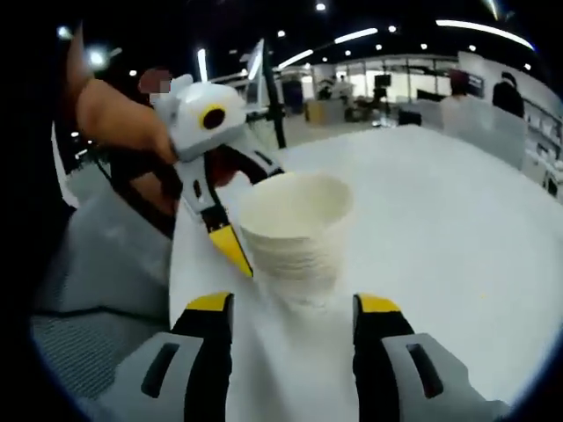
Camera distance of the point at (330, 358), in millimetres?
I'd say 116 millimetres.
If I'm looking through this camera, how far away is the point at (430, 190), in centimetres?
Estimated at 28.6 centimetres.
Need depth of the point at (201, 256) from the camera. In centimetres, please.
I'd say 23.9 centimetres.
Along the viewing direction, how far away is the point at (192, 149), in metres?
Its depth is about 0.148 metres.
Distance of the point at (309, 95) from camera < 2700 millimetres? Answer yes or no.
No
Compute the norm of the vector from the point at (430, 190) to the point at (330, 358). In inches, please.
It's about 13.3 inches.
